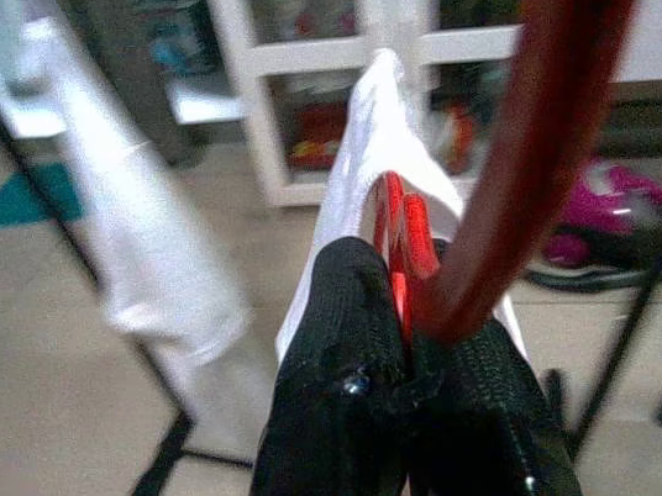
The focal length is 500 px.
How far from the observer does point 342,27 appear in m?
0.98

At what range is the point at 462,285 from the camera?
0.254 feet

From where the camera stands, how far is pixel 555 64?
0.07 m

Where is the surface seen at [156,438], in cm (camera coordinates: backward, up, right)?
(-89.3, -33.1, -30.3)

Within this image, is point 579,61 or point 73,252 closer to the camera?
point 579,61

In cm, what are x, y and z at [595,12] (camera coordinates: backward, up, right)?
(-6.2, 3.1, 3.5)

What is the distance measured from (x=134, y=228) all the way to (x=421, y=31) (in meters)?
0.78

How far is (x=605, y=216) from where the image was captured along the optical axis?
0.97 metres

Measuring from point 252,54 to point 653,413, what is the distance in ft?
3.25

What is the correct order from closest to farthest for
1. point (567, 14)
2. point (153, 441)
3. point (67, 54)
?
point (567, 14) < point (67, 54) < point (153, 441)

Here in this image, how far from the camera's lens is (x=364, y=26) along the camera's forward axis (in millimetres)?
949

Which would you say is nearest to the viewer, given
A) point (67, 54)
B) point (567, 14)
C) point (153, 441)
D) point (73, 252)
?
point (567, 14)

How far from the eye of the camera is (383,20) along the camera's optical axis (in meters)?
0.93

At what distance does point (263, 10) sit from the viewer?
0.97 metres

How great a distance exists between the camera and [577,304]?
0.99m

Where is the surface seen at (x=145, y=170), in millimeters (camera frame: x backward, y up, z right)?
(-334, 51, -123)

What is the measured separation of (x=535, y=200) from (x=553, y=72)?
0.70 inches

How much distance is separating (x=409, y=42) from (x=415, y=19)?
0.05 meters

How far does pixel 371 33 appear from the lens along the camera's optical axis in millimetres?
954

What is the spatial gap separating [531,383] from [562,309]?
1014 mm

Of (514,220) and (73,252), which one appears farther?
(73,252)

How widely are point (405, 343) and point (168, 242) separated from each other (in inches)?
12.24

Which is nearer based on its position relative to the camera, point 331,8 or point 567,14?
point 567,14
